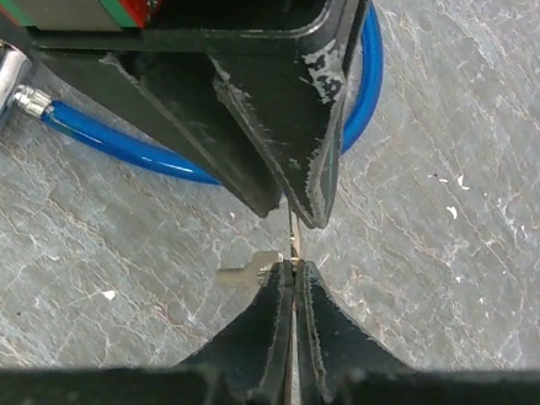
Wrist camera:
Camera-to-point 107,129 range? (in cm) 24.6 centimetres
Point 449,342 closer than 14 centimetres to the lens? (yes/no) no
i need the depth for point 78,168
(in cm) 24.9 centimetres
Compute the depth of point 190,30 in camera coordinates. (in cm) 8.5 centimetres
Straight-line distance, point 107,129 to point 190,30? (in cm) 17.2 centimetres
